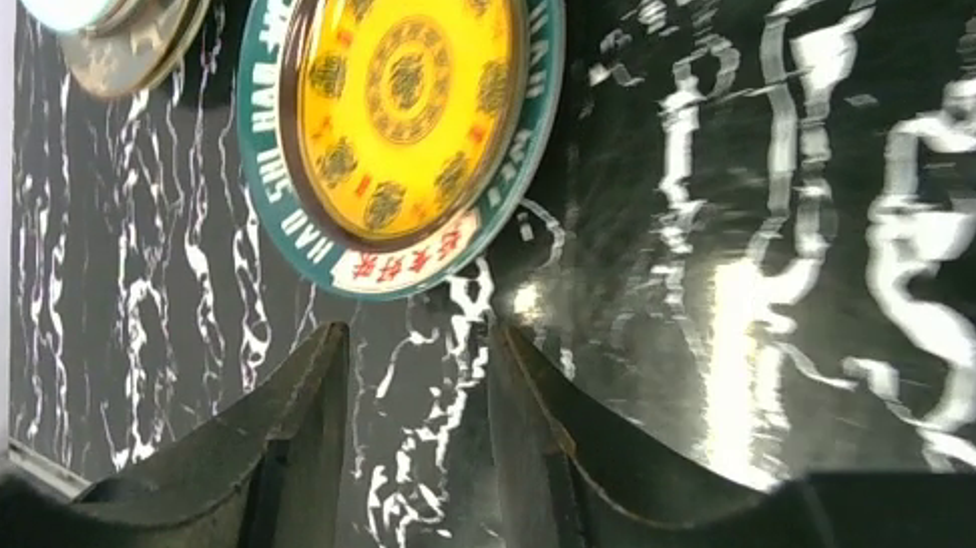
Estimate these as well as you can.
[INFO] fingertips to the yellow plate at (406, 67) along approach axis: 7.6 inches
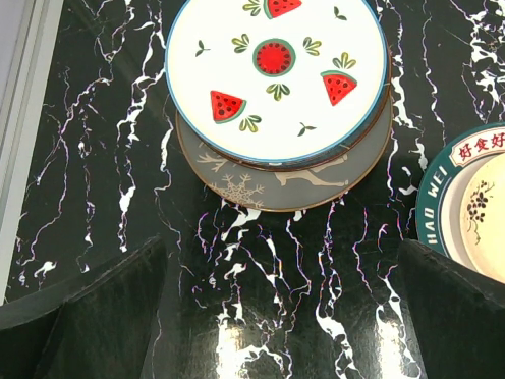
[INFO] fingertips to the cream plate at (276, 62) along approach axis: 10.4 inches
